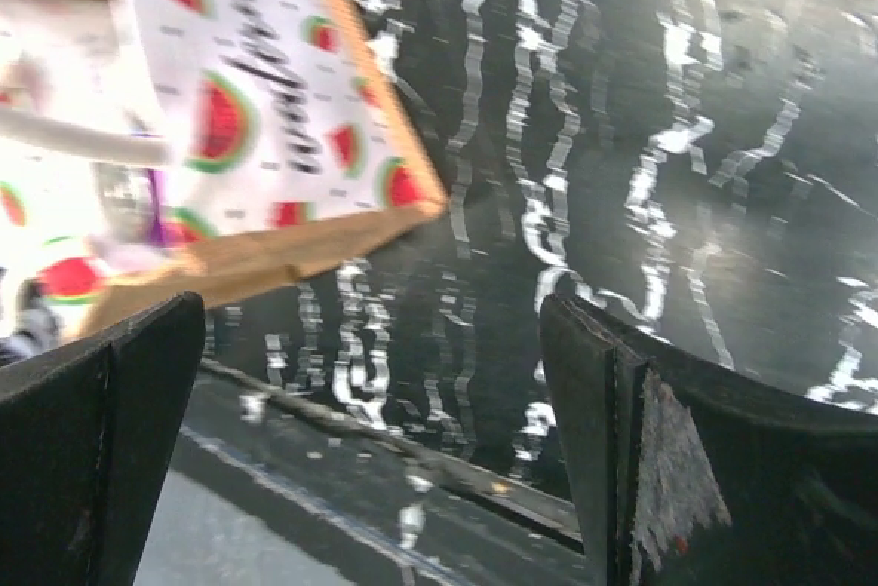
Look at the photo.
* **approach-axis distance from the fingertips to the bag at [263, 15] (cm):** 17.0
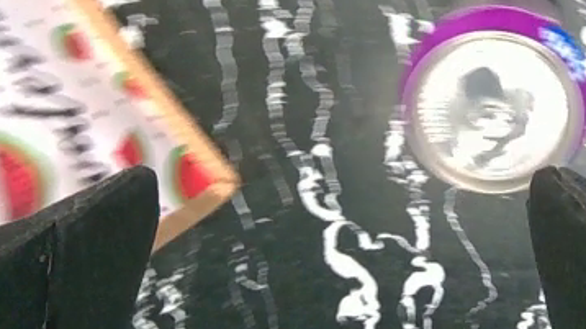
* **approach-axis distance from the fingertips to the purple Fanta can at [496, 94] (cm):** 4.9
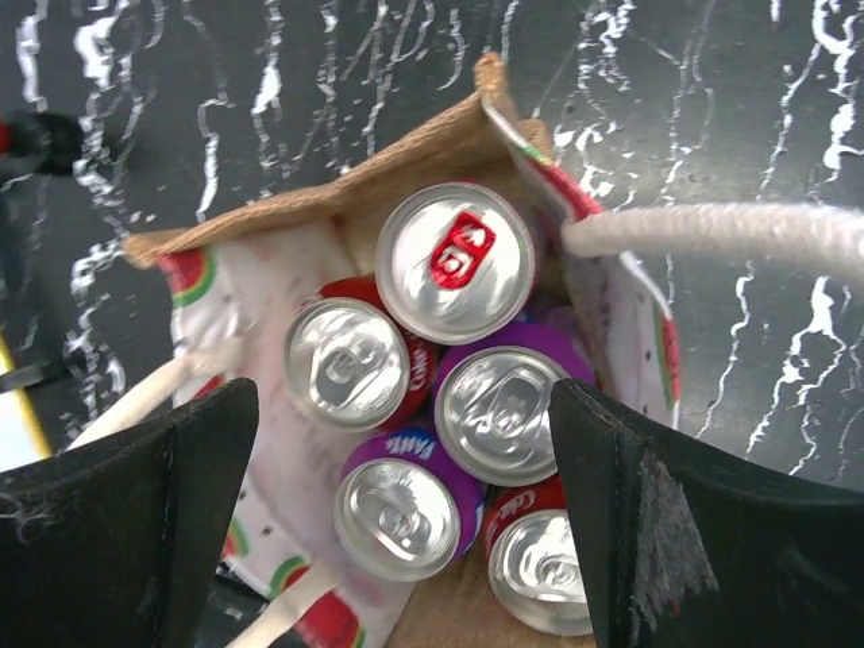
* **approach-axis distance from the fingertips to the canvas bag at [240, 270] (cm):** 6.6
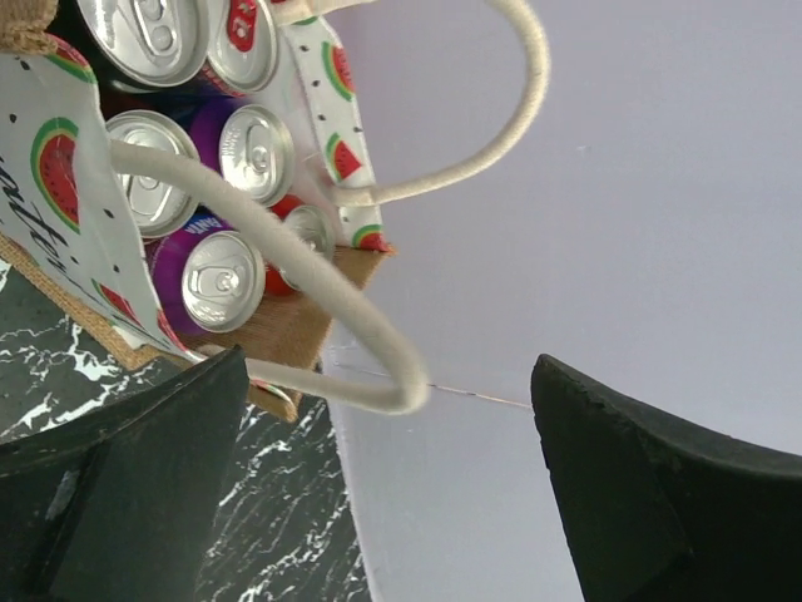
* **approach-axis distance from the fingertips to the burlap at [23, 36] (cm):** 6.0
